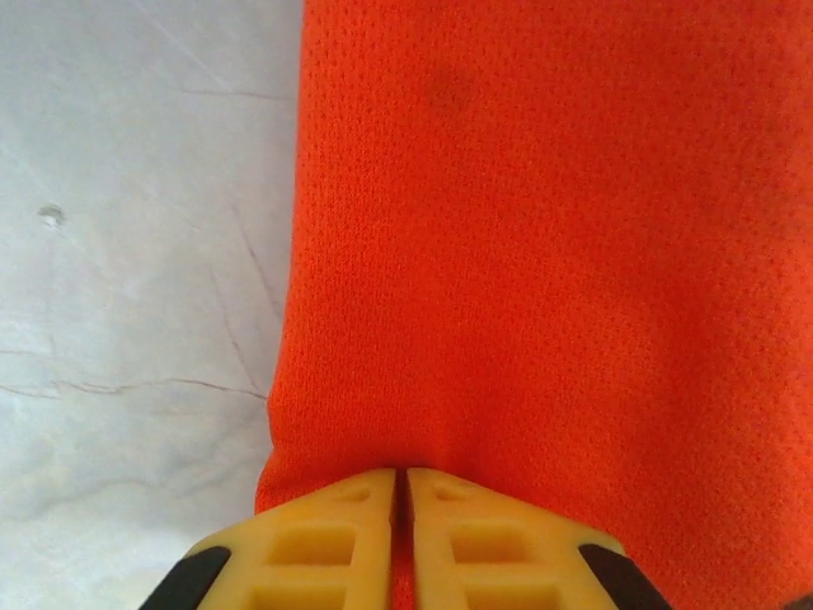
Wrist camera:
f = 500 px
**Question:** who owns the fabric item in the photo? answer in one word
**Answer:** unknown

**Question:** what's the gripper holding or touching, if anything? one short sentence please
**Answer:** its fingertips are at a piece of fabric, and they look to be touching or pinching it.

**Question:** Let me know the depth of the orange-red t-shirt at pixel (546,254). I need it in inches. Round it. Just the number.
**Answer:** 3

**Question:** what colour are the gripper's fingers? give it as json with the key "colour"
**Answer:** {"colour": "yellow"}

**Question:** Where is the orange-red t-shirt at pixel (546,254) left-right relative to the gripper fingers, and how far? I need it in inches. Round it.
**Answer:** right by 1

